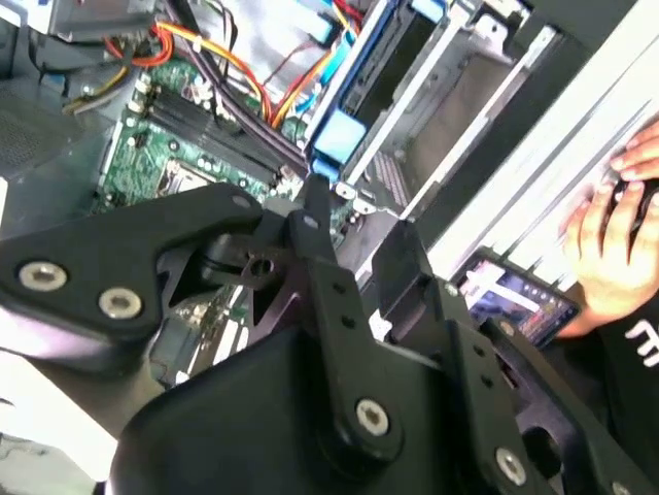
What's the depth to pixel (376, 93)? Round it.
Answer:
23 centimetres
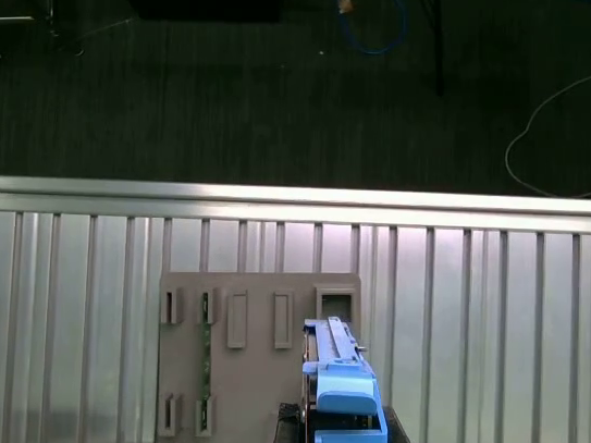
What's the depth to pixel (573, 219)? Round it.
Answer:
45 centimetres
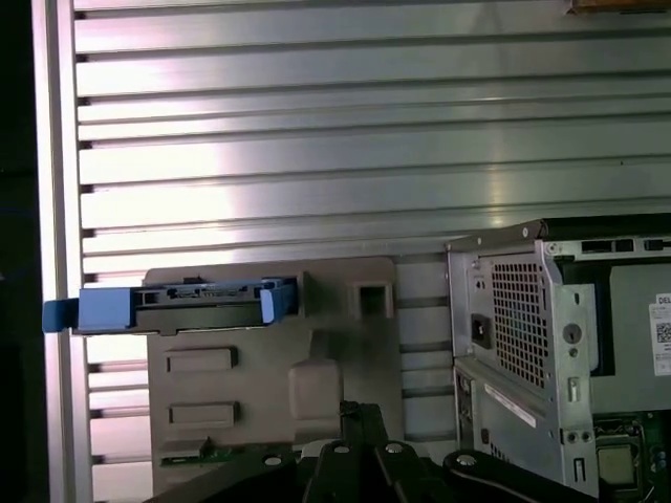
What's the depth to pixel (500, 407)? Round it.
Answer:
26 centimetres
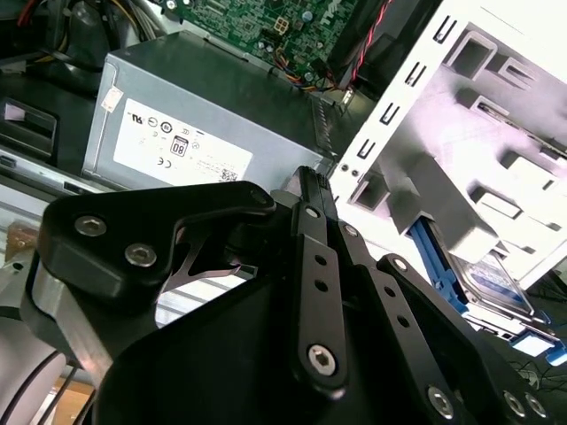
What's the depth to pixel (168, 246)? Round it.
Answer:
8 centimetres
